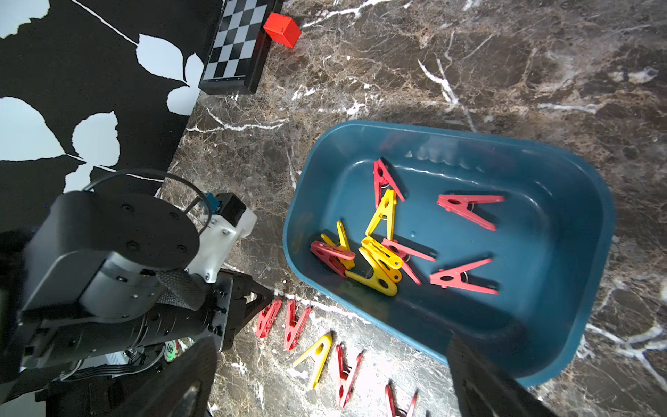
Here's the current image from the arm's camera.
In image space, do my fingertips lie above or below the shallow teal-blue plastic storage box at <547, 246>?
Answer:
The fingertips appear below the shallow teal-blue plastic storage box at <547, 246> in the image.
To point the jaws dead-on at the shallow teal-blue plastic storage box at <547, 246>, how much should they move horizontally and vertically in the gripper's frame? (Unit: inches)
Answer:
It's 7.4 in right and 1.1 in down.
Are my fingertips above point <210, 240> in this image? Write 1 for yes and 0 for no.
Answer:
0.
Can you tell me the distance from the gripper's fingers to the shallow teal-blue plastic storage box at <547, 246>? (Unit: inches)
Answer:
Roughly 8.6 in.
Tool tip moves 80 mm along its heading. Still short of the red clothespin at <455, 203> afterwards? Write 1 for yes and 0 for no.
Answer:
1
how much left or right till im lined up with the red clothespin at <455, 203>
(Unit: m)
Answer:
From here, 0.128 m right.
